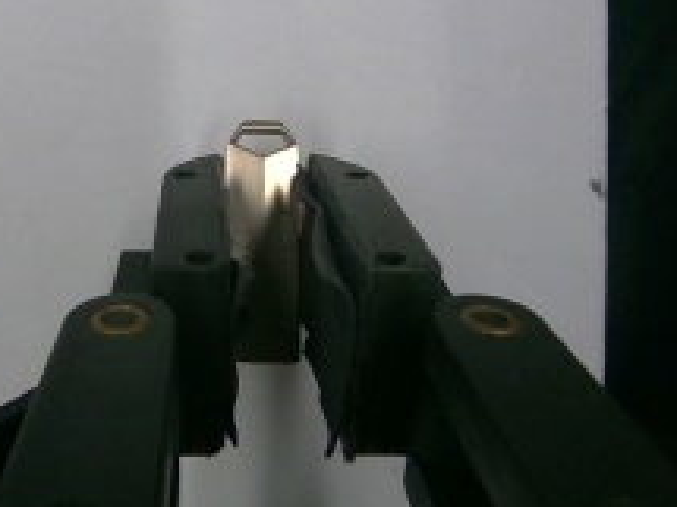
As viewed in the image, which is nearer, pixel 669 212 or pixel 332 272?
pixel 332 272

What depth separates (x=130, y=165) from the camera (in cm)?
11.8

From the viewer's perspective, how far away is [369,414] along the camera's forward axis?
0.09 m

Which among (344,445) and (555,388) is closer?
(555,388)

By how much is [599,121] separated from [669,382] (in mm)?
50

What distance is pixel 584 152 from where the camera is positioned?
13.1cm

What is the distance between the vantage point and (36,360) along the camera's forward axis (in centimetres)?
11.4

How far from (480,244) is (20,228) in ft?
0.27

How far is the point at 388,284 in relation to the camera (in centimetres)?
8.0

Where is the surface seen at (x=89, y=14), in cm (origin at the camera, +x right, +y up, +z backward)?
(-4.5, 4.4, -11.8)

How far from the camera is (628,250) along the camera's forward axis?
13.8 cm

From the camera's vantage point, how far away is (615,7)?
140mm

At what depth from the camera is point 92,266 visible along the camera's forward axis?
0.12 metres

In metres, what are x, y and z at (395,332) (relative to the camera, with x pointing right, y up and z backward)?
(0.006, -0.009, -0.082)

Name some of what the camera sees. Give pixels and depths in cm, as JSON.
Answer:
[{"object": "small metal clip", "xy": [259, 181], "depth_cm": 9.8}]

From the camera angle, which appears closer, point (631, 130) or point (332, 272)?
point (332, 272)

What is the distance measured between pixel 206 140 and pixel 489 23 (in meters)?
0.06

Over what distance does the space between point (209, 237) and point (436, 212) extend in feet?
0.18
